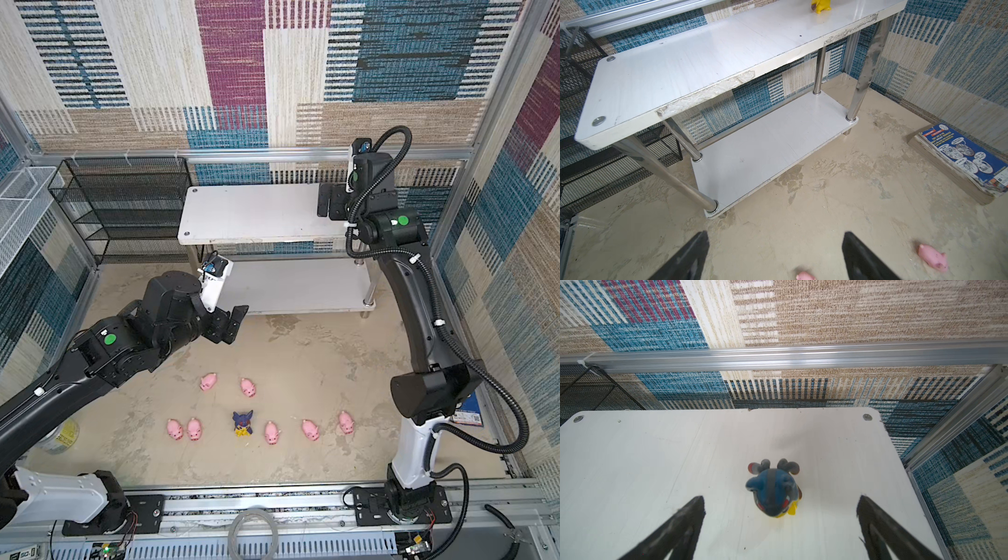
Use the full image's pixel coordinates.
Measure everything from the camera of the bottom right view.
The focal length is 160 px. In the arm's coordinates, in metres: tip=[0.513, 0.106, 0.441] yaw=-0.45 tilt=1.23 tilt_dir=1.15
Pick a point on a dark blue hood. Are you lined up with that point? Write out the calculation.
Dark blue hood: pixel (773, 493)
Going straight down, the gripper lands at: (786, 533)
Error right in the picture ≈ -0.006 m
Error up in the picture ≈ 0.013 m
Picture right, in the arm's axes = (cos(yaw), sin(yaw)) = (cos(-0.45), sin(-0.45)) = (0.900, -0.435)
Picture up, in the arm's axes = (-sin(yaw), cos(yaw)) = (0.435, 0.900)
Move = error right × picture right + error up × picture up = -0.006 × (0.900, -0.435) + 0.013 × (0.435, 0.900) = (0.000, 0.014) m
New position = tip + move = (0.513, 0.106) + (0.000, 0.014) = (0.513, 0.120) m
Length of the move = √(0.000² + 0.014²) = 0.014 m
Lined up (within 0.02 m)? 0.014 < 0.02, so yes
